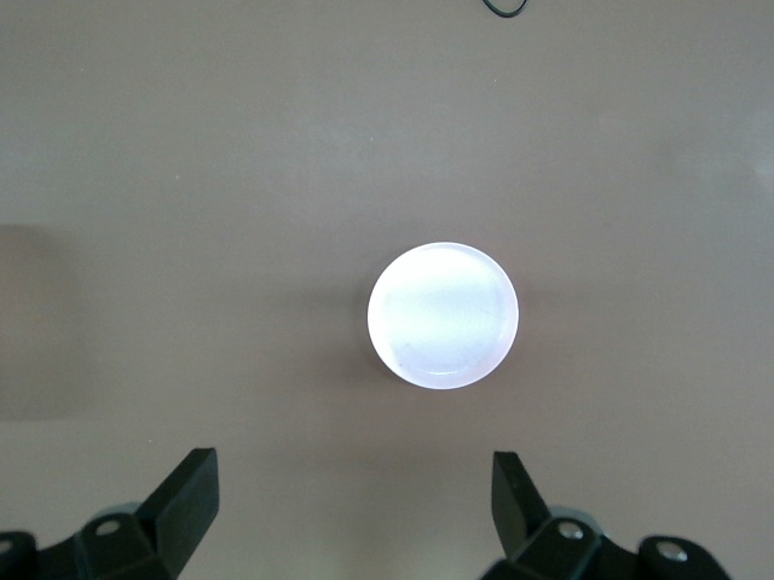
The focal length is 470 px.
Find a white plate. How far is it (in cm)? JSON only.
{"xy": [444, 305], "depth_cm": 58.9}
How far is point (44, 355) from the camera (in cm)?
61.0
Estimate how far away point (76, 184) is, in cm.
57.3
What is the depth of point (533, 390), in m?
0.610
